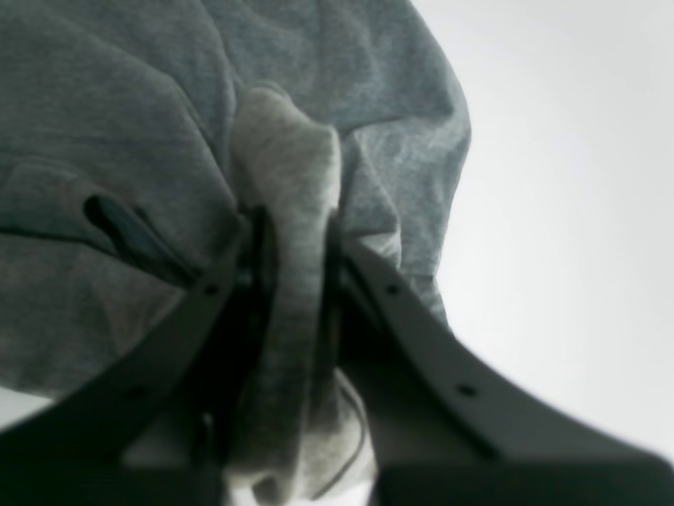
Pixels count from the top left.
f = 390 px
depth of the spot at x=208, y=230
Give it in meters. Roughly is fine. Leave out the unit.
0.20

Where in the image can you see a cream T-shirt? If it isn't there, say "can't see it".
can't see it

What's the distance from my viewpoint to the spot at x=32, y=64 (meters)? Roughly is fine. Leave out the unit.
0.19

